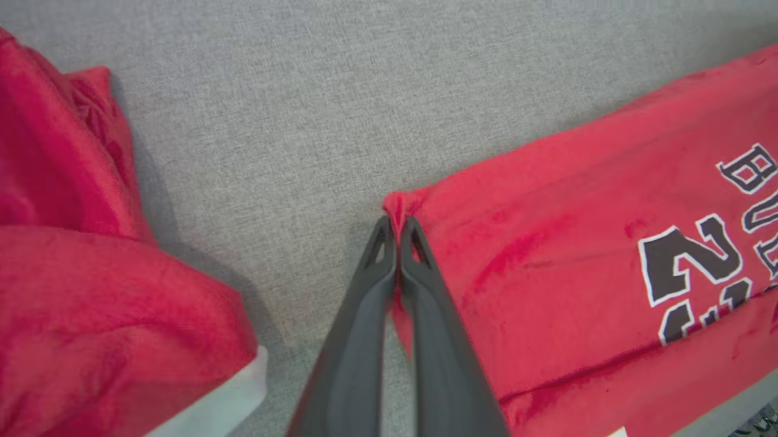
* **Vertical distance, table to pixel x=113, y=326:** 4.3 centimetres.
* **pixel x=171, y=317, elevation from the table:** 3.6 centimetres.
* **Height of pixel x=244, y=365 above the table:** 3.3 centimetres.
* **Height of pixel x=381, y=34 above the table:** 0.0 centimetres.
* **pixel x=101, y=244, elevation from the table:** 3.7 centimetres.
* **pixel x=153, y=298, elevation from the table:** 3.6 centimetres.
